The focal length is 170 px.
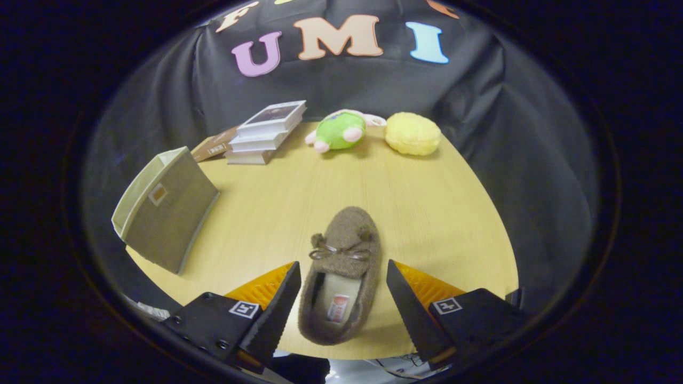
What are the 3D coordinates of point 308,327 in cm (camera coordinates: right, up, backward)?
(-5.0, -19.5, -16.7)

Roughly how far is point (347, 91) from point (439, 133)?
1.621ft

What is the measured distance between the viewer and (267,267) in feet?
0.833

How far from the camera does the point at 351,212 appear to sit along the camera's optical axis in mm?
253

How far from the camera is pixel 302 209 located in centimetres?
34.2

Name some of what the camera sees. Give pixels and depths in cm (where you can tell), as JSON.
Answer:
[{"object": "slipper", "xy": [341, 277]}, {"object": "storage box", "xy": [165, 213]}, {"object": "table", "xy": [427, 202], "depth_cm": 33.4}]

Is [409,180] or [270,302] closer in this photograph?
[270,302]

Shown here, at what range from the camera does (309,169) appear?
1.412ft

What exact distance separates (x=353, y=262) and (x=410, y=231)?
14.8cm

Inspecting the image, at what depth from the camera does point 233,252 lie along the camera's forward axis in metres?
0.271

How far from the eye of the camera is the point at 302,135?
57.5cm

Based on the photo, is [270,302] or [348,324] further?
[348,324]

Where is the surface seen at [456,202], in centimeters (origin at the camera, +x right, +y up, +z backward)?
(24.1, -1.0, -32.8)

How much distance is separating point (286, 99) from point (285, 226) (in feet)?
2.538

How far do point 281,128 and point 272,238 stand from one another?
0.344 meters

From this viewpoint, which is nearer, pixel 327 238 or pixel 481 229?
pixel 327 238

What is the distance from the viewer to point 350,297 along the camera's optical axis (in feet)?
0.634

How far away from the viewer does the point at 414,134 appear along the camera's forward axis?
0.402 metres
